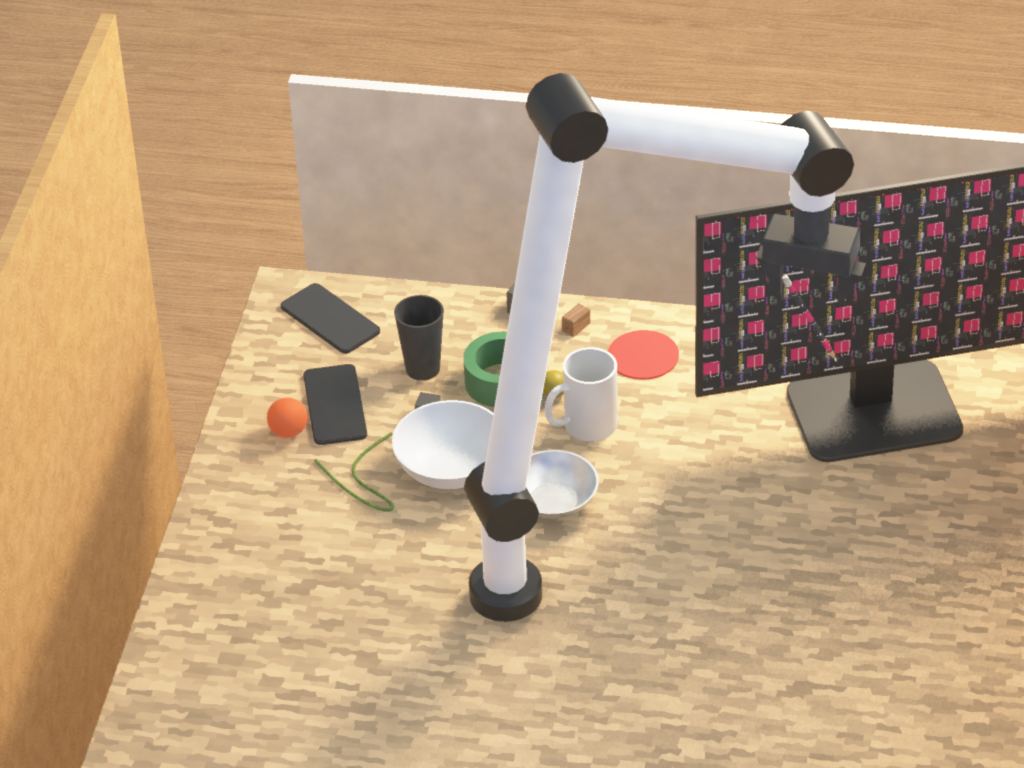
The distance between the lens and the coaster at (644, 354) is 16 ft.
Looking through the camera, the mug at (587, 395) is about 15 ft away.
The z-distance from the camera to the spot at (845, 366) is 15 ft.
The distance from the camera to the pencil at (808, 315) is 14 ft.
Between the spot at (787, 213) and the spot at (256, 45), the one lying at greater depth is the spot at (256, 45).
As for the ball at (287, 417) and the spot at (762, 2), the farther away is the spot at (762, 2).
The spot at (646, 348) has a depth from the camera of 16 ft.
The depth of the spot at (759, 333) is 15 ft.
